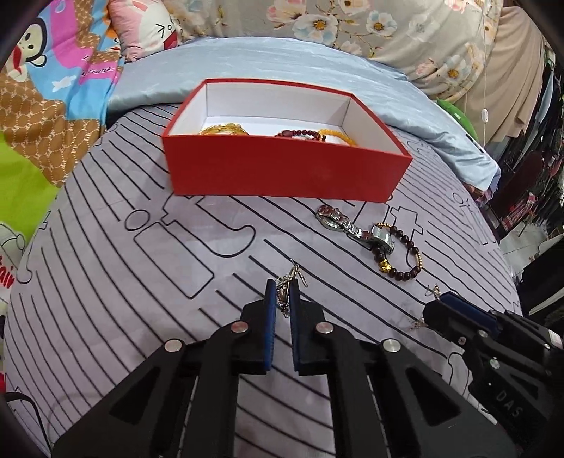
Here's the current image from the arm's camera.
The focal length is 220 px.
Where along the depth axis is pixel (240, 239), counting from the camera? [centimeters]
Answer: 17.4 centimeters
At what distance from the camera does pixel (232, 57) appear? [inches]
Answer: 18.2 inches
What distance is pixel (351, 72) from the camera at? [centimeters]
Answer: 60.6 centimeters
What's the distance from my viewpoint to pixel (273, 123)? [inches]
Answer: 11.8 inches
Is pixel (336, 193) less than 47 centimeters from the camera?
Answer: yes
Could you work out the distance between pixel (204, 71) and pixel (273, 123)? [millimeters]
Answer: 238 millimeters
